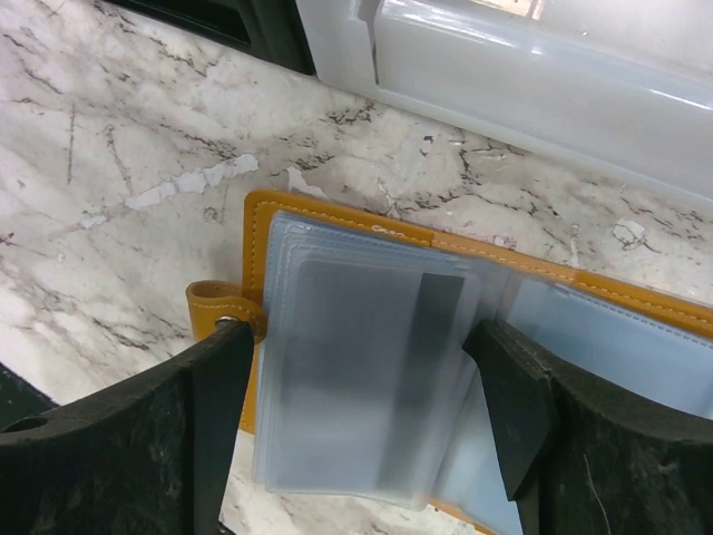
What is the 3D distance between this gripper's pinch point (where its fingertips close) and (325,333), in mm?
14

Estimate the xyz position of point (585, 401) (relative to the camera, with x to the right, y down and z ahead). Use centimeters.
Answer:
(3.9, 2.3, 7.9)

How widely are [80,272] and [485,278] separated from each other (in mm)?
173

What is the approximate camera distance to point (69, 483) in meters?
0.064

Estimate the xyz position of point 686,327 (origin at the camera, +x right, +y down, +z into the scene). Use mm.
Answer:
(91, 16, 126)

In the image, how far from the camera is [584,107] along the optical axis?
0.284ft

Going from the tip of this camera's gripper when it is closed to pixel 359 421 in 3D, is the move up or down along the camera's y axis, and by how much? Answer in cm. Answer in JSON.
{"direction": "down", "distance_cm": 3.4}

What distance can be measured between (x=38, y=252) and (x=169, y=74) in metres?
0.112

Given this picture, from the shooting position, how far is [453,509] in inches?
6.69

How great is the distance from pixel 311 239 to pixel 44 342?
6.82 inches

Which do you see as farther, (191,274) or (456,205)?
(191,274)

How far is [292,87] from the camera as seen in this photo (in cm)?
15.0

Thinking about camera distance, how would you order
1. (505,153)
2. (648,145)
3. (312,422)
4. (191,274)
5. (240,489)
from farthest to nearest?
1. (240,489)
2. (191,274)
3. (312,422)
4. (505,153)
5. (648,145)

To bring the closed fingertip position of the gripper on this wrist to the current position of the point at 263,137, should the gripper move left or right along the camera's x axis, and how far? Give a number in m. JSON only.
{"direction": "left", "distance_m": 0.033}

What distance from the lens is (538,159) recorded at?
0.425 ft

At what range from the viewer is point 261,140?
160 millimetres

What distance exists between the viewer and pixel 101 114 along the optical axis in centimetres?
18.1

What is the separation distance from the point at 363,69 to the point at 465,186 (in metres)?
0.052

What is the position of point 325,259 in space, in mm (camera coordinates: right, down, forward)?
(-9, -3, 146)

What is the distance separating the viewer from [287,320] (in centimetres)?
15.6

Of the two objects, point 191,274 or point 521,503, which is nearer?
point 521,503

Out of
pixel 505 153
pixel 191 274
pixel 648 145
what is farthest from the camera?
pixel 191 274

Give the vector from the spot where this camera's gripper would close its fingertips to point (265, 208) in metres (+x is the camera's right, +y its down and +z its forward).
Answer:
(-0.031, -0.038, 0.004)

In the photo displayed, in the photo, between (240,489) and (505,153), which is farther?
(240,489)

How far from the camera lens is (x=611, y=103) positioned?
8.3 centimetres

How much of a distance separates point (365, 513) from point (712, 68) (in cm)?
19.2

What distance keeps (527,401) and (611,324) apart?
4.9 cm
